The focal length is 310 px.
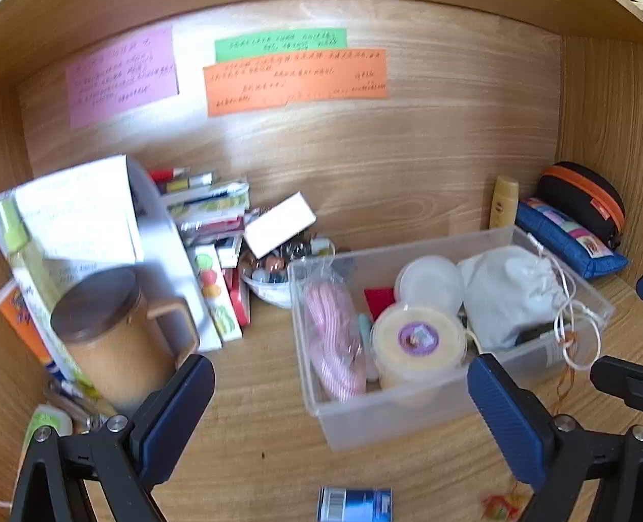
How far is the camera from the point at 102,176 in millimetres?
157

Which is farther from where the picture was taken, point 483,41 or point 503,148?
point 503,148

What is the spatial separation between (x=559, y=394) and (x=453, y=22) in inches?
17.26

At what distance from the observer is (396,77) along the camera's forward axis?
0.32 meters

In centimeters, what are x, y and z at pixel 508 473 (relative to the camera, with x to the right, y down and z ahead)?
(13.2, 15.4, 15.6)

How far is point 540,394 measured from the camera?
20.4 centimetres

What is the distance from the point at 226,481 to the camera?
0.593 feet

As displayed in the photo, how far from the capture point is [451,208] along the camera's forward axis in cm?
42.3

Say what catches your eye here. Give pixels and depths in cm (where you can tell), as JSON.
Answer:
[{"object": "small packet", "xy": [354, 506], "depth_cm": 15.5}, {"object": "bagged cord", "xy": [333, 332]}, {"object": "drawstring pouch", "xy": [509, 291], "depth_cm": 21.9}, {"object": "lidded mug", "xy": [113, 342], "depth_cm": 18.4}, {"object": "storage bin", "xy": [448, 413], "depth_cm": 19.7}, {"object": "lidded tub", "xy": [418, 340], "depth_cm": 20.1}]

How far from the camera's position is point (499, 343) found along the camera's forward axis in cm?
23.0

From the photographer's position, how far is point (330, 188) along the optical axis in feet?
1.24

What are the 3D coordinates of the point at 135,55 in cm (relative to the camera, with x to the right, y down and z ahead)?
(-21.0, -22.8, 24.4)

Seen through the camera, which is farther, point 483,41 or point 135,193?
point 483,41

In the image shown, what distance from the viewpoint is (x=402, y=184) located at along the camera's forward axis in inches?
15.43

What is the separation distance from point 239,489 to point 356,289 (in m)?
0.22

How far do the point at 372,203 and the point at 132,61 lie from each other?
350 mm

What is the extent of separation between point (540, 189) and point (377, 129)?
10.99 inches

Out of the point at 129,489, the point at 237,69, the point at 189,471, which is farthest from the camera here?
the point at 237,69
